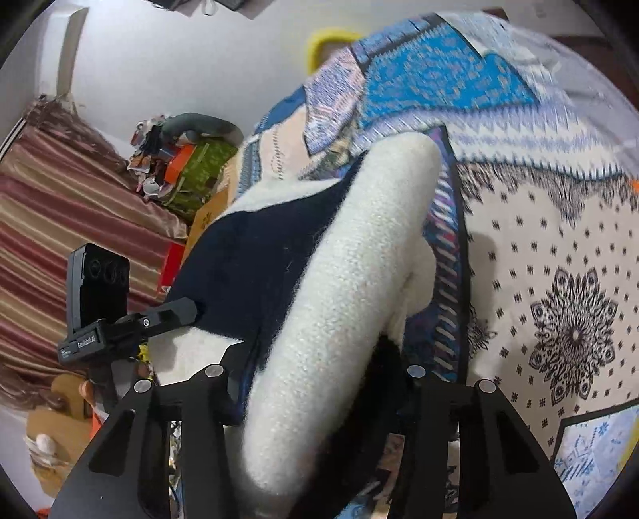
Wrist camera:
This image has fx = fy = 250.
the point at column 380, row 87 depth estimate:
0.329 meters
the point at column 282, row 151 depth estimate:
0.545 meters
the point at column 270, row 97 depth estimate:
1.243 meters
